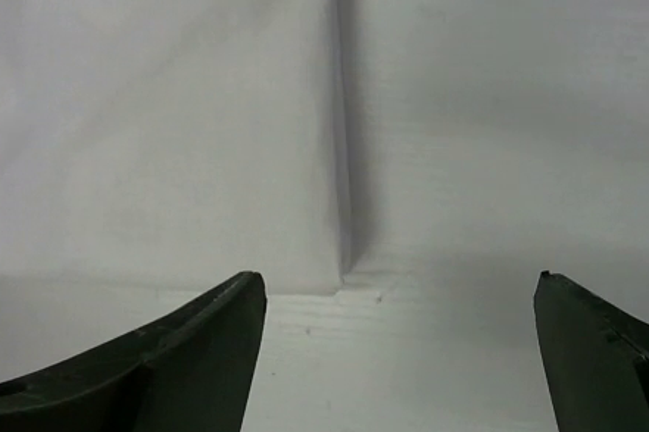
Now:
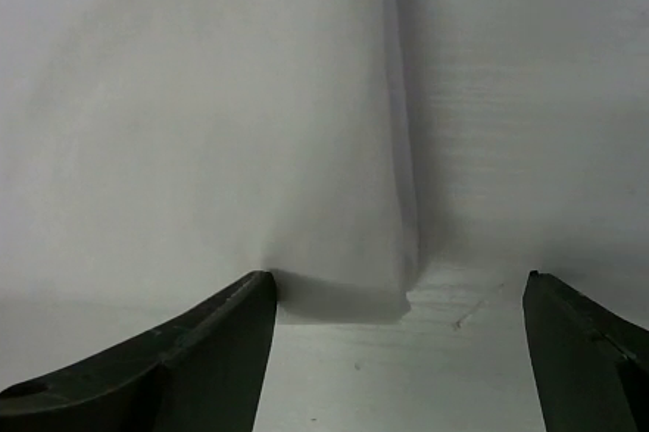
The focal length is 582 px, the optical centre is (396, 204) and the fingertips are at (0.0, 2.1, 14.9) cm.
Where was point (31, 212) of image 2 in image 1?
[66, 213]
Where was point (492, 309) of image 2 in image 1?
[406, 287]
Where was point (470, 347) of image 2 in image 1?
[389, 316]
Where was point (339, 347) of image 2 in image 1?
[293, 317]
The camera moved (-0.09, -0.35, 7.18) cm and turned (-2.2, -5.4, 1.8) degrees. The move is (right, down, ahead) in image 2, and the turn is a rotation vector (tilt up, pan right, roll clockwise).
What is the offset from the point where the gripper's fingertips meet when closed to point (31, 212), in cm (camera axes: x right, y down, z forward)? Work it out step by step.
In image 1: (66, 213)
Lens distortion: small
Without the rotation = (66, 213) rotated by (2.2, 5.4, -1.8) degrees = (135, 200)
Parallax in x = 135 - 31 = 104 px
Pixels from centre = 135 - 396 = -261 px
Depth = (focal length × move right - pixels from centre × move ahead) / parallax = (582 × (-0.09) - (-261) × 7.18) / 104 = (-52.38 - (-1873.98)) / 104 = 1821.6 / 104 = 17.5 cm
Right of the camera = (x - centre x) × depth / focal length = (31 - 396) × 17.5 / 582 = -11.0 cm
Down from the camera = (y - centre y) × depth / focal length = (212 - 204) × 17.5 / 582 = 0.2 cm
From the fingertips = (right, down, depth) - fingertips = (-11.0, 0.2, 17.5) - (0.0, 2.1, 14.9) = (-11.0, -1.9, 2.6) cm
Would closing now pinch that exact spot? no
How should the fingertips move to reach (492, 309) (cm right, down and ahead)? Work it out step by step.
In image 1: (406, 287)
Lens distortion: small
Without the rotation = (406, 287) rotated by (2.2, 5.4, -1.8) degrees = (463, 264)
Parallax in y = 264 - 309 = -45 px
Pixels from centre = 264 - 204 = 60 px
Depth = (focal length × move down - pixels from centre × move ahead) / parallax = (582 × (-0.35) - 60 × 7.18) / (-45) = (-203.7 - 430.8) / (-45) = -634.5 / (-45) = 14.1 cm
Right of the camera = (x - centre x) × depth / focal length = (492 - 396) × 14.1 / 582 = 2.3 cm
Down from the camera = (y - centre y) × depth / focal length = (309 - 204) × 14.1 / 582 = 2.5 cm
From the fingertips = (right, down, depth) - fingertips = (2.3, 2.5, 14.1) - (0.0, 2.1, 14.9) = (2.3, 0.4, -0.8) cm
Would closing now pinch that exact spot? maybe
